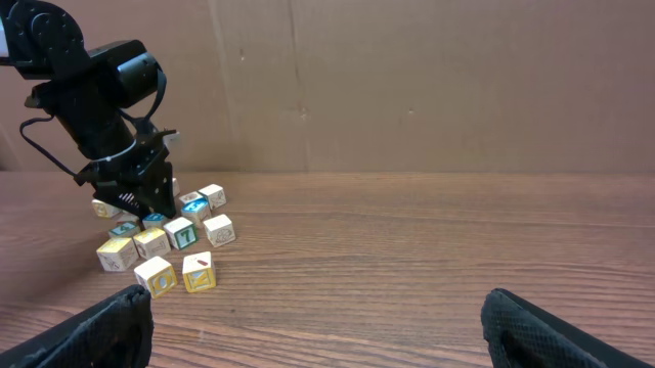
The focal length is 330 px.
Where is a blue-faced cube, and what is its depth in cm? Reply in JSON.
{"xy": [180, 228], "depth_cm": 44.1}
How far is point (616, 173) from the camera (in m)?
0.543
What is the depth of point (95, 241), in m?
0.484
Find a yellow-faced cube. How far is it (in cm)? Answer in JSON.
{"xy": [199, 271], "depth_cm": 36.3}
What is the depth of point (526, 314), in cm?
7.7
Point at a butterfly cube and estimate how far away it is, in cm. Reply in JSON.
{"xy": [117, 251], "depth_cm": 40.5}
